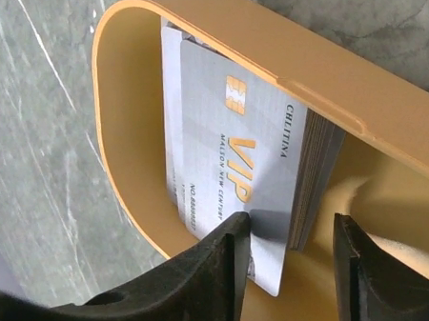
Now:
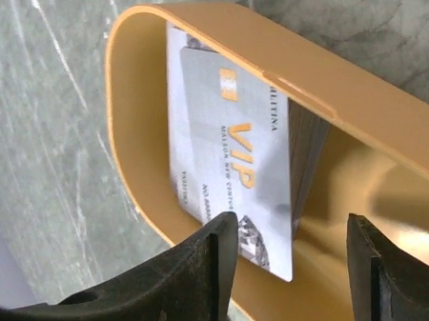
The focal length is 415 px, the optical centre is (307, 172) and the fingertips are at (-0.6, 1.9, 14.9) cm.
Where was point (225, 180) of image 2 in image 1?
[218, 187]
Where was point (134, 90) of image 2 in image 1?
[125, 93]
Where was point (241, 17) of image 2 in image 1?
[246, 12]
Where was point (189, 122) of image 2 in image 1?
[184, 125]
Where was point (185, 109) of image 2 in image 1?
[181, 111]
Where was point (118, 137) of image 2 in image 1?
[108, 139]
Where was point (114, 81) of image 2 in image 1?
[102, 80]
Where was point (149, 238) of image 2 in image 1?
[143, 244]
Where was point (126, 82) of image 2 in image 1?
[115, 84]
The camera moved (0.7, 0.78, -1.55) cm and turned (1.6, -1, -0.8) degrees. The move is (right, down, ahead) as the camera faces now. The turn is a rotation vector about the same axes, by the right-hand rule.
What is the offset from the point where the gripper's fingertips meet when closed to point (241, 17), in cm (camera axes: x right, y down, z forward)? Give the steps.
Same point in image 1: (246, 12)
Lens distortion: small
Corrected for the turn = (246, 12) rotated by (-1.6, 1, 0.8) degrees = (256, 25)
Parallax in x = 256 - 241 = 15 px
Pixels from centre = 256 - 307 = -51 px
Depth = (focal length * move right - pixels from centre * move ahead) / parallax = (415 * 0.7 - (-51) * (-1.55)) / 15 = (290.5 - 79.05) / 15 = 211.45 / 15 = 14.1 cm
Right of the camera = (x - centre x) * depth / focal length = (241 - 307) * 14.1 / 415 = -2.2 cm
Down from the camera = (y - centre y) * depth / focal length = (17 - 172) * 14.1 / 415 = -5.3 cm
From the fingertips = (right, down, depth) - fingertips = (-2.2, -5.3, 14.1) - (-0.6, 1.9, 14.9) = (-1.6, -7.2, -0.8) cm
Would the fingertips close on that exact spot? no
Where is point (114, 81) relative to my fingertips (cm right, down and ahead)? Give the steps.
Same point in image 1: (102, 80)
Lens distortion: small
Corrected for the turn = (102, 80) rotated by (-1.6, 1, 0.8) degrees = (113, 90)
Parallax in y = 90 - 81 = 9 px, too small to triangulate
Depth by eye ≈ 17.1 cm
Right of the camera = (x - centre x) * depth / focal length = (114 - 307) * 17.1 / 415 = -8.0 cm
Down from the camera = (y - centre y) * depth / focal length = (81 - 172) * 17.1 / 415 = -3.7 cm
From the fingertips = (right, down, depth) - fingertips = (-8.0, -3.7, 17.1) - (-0.6, 1.9, 14.9) = (-7.4, -5.6, 2.2) cm
Would the fingertips close on that exact spot? no
